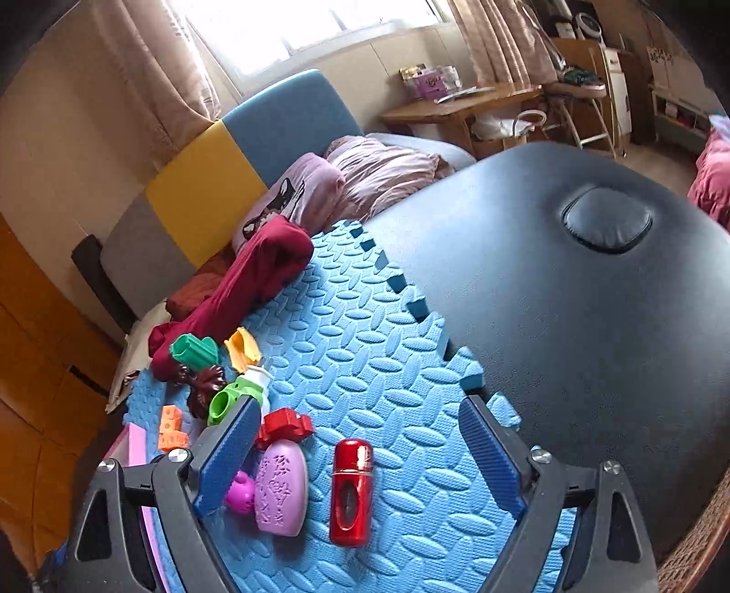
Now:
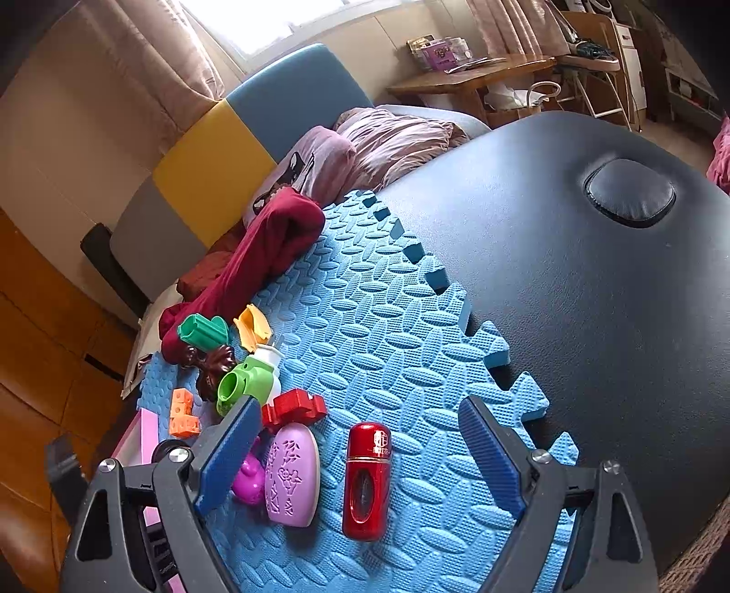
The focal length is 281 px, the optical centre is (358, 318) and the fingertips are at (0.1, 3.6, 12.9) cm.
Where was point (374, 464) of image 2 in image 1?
[358, 476]
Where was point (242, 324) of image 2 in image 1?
[232, 345]
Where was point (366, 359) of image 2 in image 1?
[350, 381]
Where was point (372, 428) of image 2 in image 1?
[356, 444]
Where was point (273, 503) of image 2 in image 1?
[263, 513]
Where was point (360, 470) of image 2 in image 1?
[345, 482]
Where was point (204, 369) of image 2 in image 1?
[195, 387]
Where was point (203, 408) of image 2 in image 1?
[192, 425]
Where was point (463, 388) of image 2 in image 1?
[440, 408]
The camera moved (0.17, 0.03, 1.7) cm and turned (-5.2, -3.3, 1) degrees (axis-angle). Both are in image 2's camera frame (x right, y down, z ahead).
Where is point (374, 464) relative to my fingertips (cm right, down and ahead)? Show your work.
Match in image 1: (358, 476)
Lens distortion: too large to triangulate
Depth by eye ≈ 14.0 cm
Right of the camera ≈ 0.8 cm
Down from the camera ≈ 8.1 cm
From the fingertips = (right, down, depth) - fingertips = (0.8, 8.1, 14.0) - (0.1, 3.6, 12.9) = (0.7, 4.5, 1.1) cm
Would the fingertips close on that exact spot? no
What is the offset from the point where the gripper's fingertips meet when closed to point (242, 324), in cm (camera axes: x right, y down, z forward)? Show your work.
Match in image 1: (232, 345)
Lens distortion: too large to triangulate
Depth by eye ≈ 28.9 cm
Right of the camera ≈ -12.8 cm
Down from the camera ≈ 0.6 cm
From the fingertips = (right, down, depth) - fingertips = (-12.8, 0.6, 28.9) - (0.1, 3.6, 12.9) = (-12.9, -3.0, 16.0) cm
Would the fingertips close on that exact spot? no
